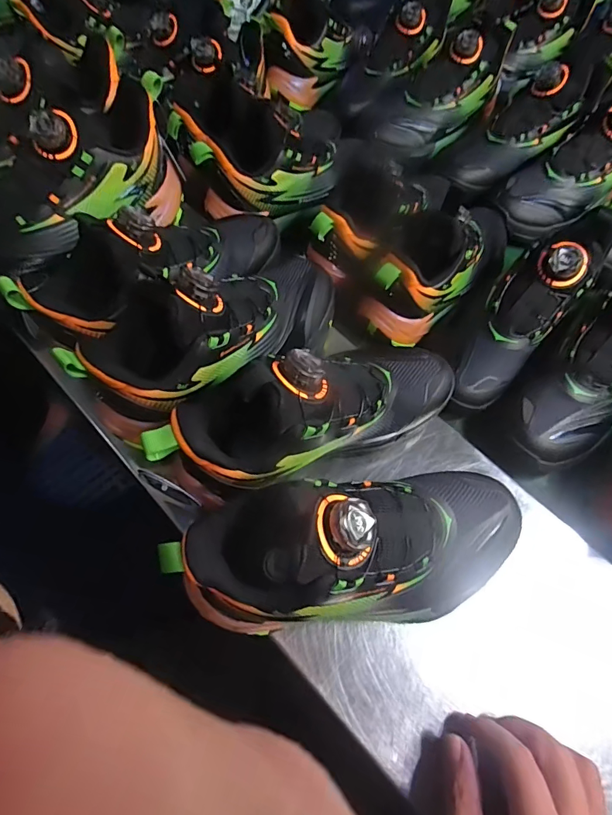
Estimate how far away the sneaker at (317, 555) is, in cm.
27.3
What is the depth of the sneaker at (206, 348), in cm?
34.5
